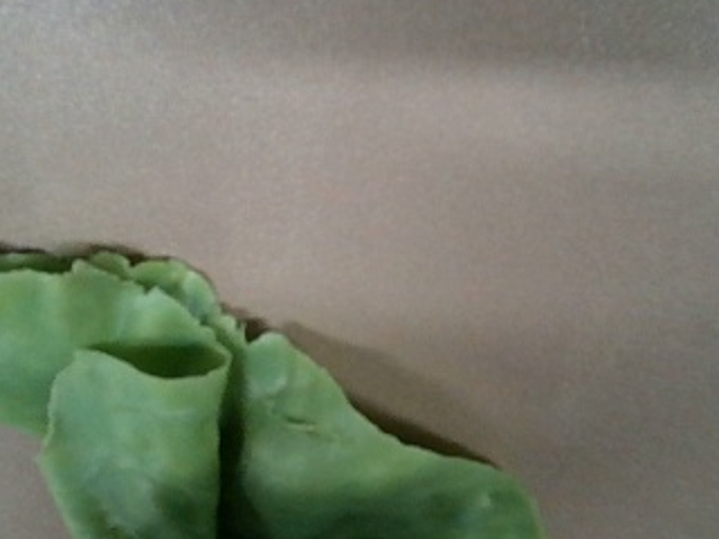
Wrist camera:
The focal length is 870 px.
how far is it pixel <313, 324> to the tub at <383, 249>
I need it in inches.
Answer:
not in frame
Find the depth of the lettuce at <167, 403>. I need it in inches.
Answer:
4.8 inches
